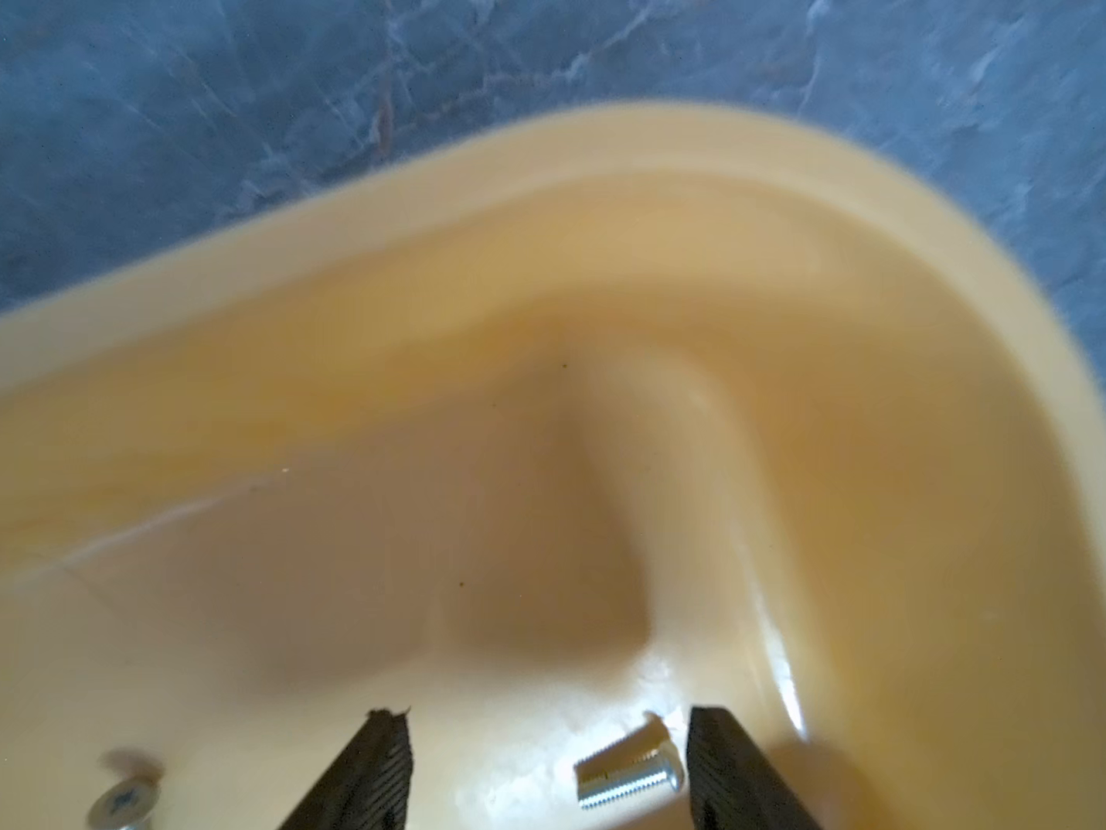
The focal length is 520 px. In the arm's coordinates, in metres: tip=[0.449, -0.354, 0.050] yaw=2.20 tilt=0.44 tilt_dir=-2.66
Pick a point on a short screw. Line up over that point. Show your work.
Short screw: at (629, 777)
Where the gripper would land: (534, 690)
Error right in the picture ≈ 0.022 m
Error up in the picture ≈ -0.019 m
Picture right, in the arm's axes = (cos(yaw), sin(yaw)) = (cos(2.20), sin(2.20)) = (-0.589, 0.808)
Picture up, in the arm's axes = (-sin(yaw), cos(yaw)) = (-0.808, -0.589)
Move = error right × picture right + error up × picture up = 0.022 × (-0.589, 0.808) + (-0.019) × (-0.808, -0.589) = (0.002, 0.029) m
Goal = tip + move = (0.449, -0.354) + (0.002, 0.029) = (0.451, -0.325) m
Distance to move = √(0.002² + 0.029²) = 0.029 m
Lined up to begin with (within 0.02 m)? 0.029 ≥ 0.02, so no
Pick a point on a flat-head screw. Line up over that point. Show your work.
Flat-head screw: at (119, 811)
Where the gripper would land: (534, 690)
Error right in the picture ≈ -0.086 m
Error up in the picture ≈ -0.020 m
Picture right, in the arm's axes = (cos(yaw), sin(yaw)) = (cos(2.20), sin(2.20)) = (-0.589, 0.808)
Picture up, in the arm's axes = (-sin(yaw), cos(yaw)) = (-0.808, -0.589)
Move = error right × picture right + error up × picture up = -0.086 × (-0.589, 0.808) + (-0.020) × (-0.808, -0.589) = (0.067, -0.058) m
Goal = tip + move = (0.449, -0.354) + (0.067, -0.058) = (0.516, -0.412) m
Distance to move = √(0.067² + (-0.058)²) = 0.089 m
Lined up to begin with (within 0.02 m)? 0.089 ≥ 0.02, so no
